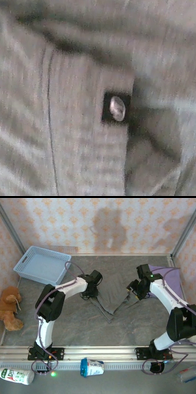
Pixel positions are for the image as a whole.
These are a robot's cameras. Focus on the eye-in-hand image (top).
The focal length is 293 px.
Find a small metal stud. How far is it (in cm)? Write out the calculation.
Position in the image: (117, 108)
Edges: (117, 96), (117, 121)
Size in the image = 121 - 96 = 25 px
Actual size ≈ 1.2 cm
Depth = focal length * actual size / size in the image = 293 * 1.2 / 25 = 14.1 cm
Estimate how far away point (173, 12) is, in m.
0.17
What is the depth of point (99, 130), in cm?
15.0
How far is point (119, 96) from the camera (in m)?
0.15
